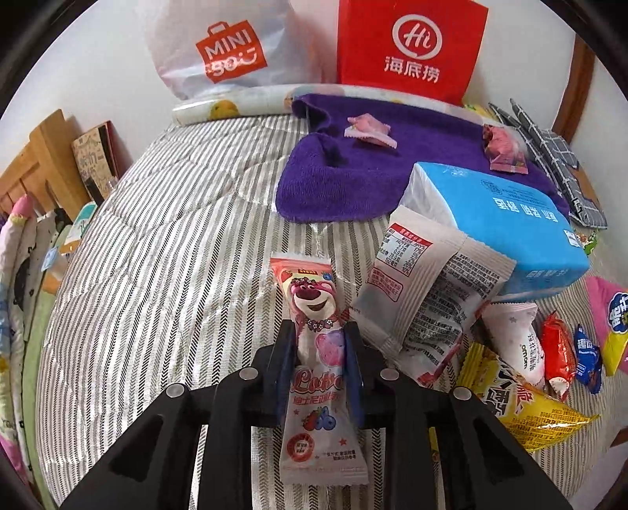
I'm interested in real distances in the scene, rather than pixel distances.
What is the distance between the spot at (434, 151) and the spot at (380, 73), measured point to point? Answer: 177 millimetres
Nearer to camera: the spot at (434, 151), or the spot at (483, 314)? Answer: the spot at (483, 314)
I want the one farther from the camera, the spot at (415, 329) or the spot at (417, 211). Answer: the spot at (417, 211)
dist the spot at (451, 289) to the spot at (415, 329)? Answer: 24 millimetres
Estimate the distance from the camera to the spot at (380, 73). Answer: 287 millimetres
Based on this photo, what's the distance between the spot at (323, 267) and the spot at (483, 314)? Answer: 105 millimetres
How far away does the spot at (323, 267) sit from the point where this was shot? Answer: 141 millimetres
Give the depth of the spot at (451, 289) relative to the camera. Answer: 90 millimetres
